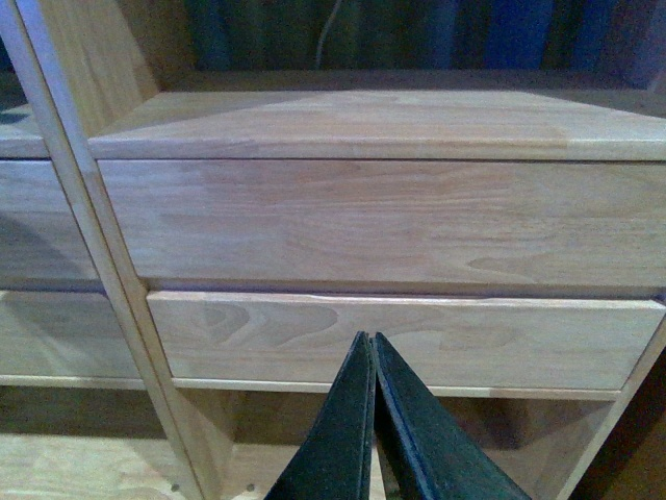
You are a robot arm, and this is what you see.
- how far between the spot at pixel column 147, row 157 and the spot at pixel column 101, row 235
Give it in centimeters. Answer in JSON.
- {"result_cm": 11}
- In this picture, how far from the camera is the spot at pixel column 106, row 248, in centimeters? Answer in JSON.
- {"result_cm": 41}
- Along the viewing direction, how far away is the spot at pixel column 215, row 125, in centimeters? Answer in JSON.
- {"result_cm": 38}
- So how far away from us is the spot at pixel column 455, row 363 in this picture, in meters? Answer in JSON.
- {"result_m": 0.49}
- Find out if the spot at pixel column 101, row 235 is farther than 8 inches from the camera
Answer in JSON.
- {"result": true}
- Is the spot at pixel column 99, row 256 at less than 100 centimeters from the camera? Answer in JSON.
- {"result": true}
